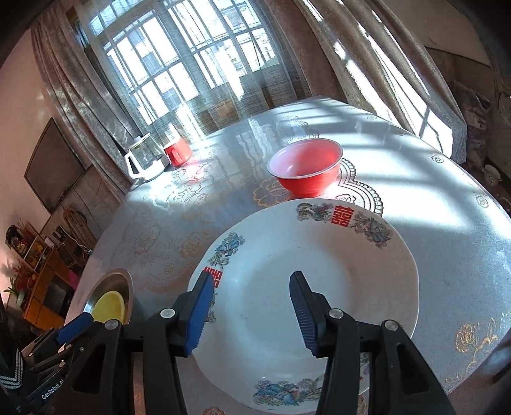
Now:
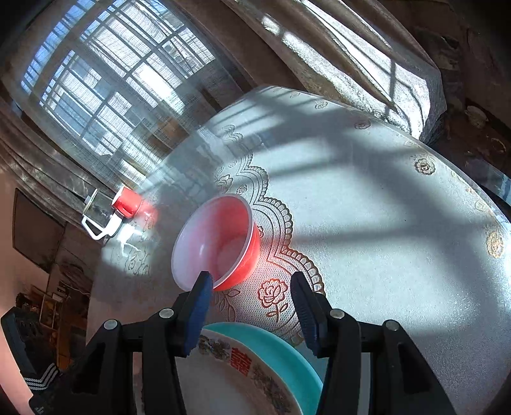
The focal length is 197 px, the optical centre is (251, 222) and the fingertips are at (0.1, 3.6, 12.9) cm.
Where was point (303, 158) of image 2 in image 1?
[362, 141]
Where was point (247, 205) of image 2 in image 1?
[337, 145]
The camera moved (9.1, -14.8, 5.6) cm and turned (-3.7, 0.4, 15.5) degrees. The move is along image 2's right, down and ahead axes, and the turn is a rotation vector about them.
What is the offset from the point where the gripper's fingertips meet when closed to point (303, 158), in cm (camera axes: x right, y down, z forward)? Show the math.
Match in image 1: (362, 141)
Lens distortion: too large to triangulate
Depth by eye ~ 26.5 cm
Right of the camera ~ 7.5 cm
Down from the camera ~ -9.3 cm
From the fingertips = (right, down, depth) - fingertips = (7.5, -9.3, 26.5) - (0.1, 3.6, 12.9) = (7.4, -12.9, 13.6) cm
If I closed now, would that point be between the fingertips? no
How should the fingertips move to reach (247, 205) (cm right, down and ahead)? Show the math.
Match in image 1: (337, 145)
Lens distortion: too large to triangulate
Depth by eye ~ 18.9 cm
Right of the camera = (x - centre x) * depth / focal length = (247 - 251) * 18.9 / 197 = -0.4 cm
Down from the camera = (y - centre y) * depth / focal length = (205 - 222) * 18.9 / 197 = -1.6 cm
From the fingertips = (right, down, depth) - fingertips = (-0.4, -1.6, 18.9) - (0.1, 3.6, 12.9) = (-0.5, -5.2, 6.0) cm
If I closed now, would that point be between the fingertips? no
